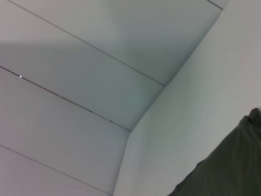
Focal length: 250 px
If I'm looking through this camera, how far away is the pale panelled wall at <82, 61> (metres)? around 1.150 m
If I'm looking through this camera, how far away is point <89, 30> (metres)? around 1.051 m
If I'm looking through this camera, how far away is the shirt at <228, 163> (metres)? around 0.443 m
If I'm looking through this camera, how far away is point <232, 65> (metres)? around 0.617 m
If I'm looking through this camera, how far away is point <5, 25> (metres)? around 1.115 m
If I'm looking through this camera, how far away is point <29, 150> (metres)? around 1.052 m
How much is the distance from point <117, 104> to the shirt at <228, 163> (metres)? around 0.861 m
